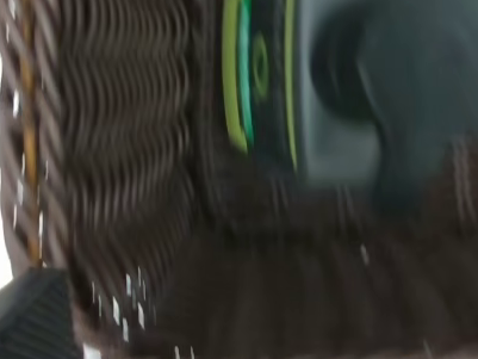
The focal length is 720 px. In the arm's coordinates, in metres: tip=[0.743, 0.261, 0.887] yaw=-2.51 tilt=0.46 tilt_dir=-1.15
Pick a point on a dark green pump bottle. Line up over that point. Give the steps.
Dark green pump bottle: at (386, 90)
Where the gripper would land: (265, 207)
Error right in the picture ≈ 0.015 m
Error up in the picture ≈ 0.034 m
Picture right, in the arm's axes = (cos(yaw), sin(yaw)) = (cos(-2.51), sin(-2.51)) = (-0.807, -0.590)
Picture up, in the arm's axes = (-sin(yaw), cos(yaw)) = (0.590, -0.807)
Move = error right · picture right + error up · picture up = 0.015 · (-0.807, -0.590) + 0.034 · (0.590, -0.807) = (0.008, -0.036) m
Goal = tip + move = (0.743, 0.261) + (0.008, -0.036) = (0.751, 0.225) m
Distance to move = √(0.008² + (-0.036)²) = 0.037 m
Already lined up (within 0.02 m)? 0.037 ≥ 0.02, so no
